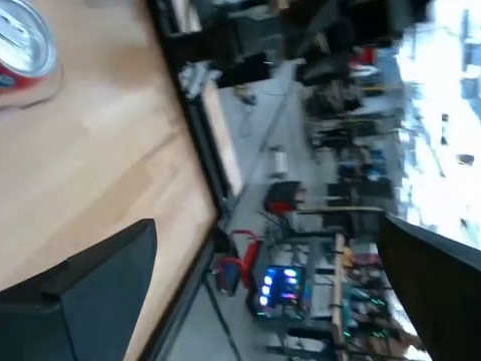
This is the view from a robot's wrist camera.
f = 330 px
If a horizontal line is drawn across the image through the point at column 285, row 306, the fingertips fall above it.
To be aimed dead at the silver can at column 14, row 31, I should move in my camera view up.
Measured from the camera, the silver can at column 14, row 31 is 217 mm away.
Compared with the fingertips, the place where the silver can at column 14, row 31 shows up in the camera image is higher.
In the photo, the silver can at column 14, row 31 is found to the left of the gripper.
